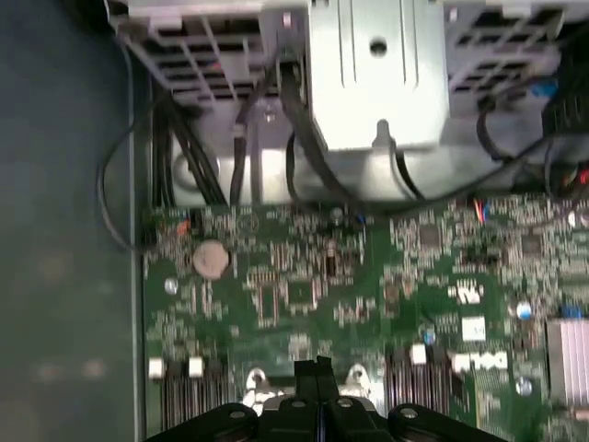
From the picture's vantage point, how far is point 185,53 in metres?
0.16

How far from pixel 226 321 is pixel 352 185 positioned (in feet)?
0.35

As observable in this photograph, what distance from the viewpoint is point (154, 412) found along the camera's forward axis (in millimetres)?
199

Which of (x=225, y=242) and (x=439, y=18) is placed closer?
(x=439, y=18)

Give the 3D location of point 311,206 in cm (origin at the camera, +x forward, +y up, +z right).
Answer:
(20.5, 1.0, 1.1)

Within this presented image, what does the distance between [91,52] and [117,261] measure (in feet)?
0.33

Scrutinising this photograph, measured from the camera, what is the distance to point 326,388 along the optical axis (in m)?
0.12

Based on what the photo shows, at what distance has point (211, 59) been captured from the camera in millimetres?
167

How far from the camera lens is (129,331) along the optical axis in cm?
19.2

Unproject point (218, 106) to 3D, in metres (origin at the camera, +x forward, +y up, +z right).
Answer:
(0.222, 0.072, -0.045)

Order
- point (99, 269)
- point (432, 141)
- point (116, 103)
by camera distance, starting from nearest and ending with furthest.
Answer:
point (432, 141) → point (99, 269) → point (116, 103)

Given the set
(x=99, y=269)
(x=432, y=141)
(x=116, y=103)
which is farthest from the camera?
(x=116, y=103)

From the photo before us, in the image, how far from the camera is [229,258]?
204 millimetres

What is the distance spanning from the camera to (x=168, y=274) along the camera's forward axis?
0.672 feet

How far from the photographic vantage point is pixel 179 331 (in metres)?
0.20

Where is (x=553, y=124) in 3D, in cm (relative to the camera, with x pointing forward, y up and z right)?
(15.9, 4.4, 11.5)

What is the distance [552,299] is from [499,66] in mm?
131

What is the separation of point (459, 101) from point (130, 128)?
0.19m

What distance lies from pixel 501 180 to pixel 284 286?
144 millimetres

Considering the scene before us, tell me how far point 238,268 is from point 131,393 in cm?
8.6

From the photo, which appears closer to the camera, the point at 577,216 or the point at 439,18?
the point at 439,18

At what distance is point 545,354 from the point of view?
0.20 m
